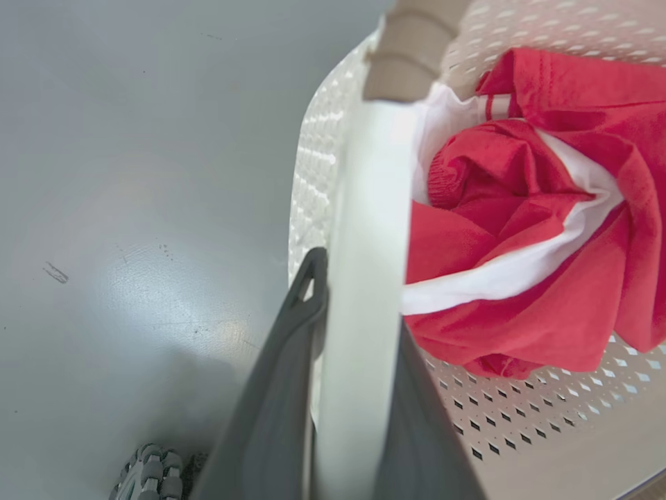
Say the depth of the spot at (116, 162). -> 28 cm.
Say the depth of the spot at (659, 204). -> 16 cm.
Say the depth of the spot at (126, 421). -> 36 cm.
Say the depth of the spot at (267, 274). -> 35 cm.
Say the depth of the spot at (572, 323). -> 16 cm.
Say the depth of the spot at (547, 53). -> 16 cm.
